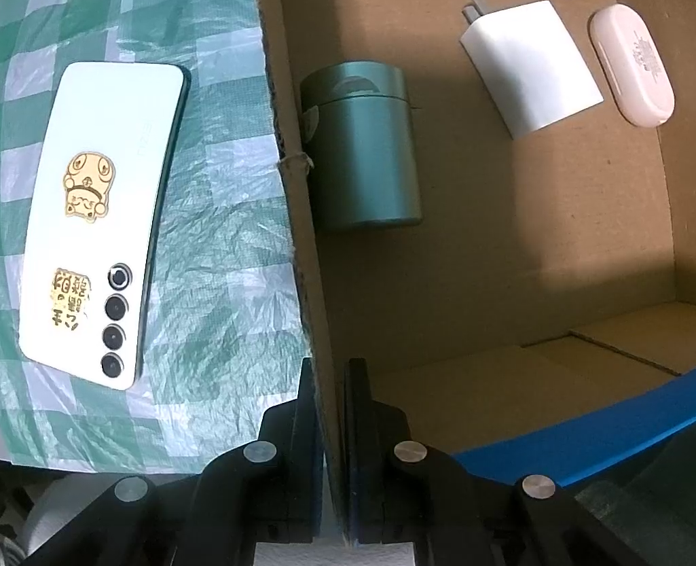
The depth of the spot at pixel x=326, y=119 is 5.5 in.
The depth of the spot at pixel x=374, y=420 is 3.7 in.
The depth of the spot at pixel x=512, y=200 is 7.4 in.
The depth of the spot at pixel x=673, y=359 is 5.2 in.
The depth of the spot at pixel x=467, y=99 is 7.1 in.
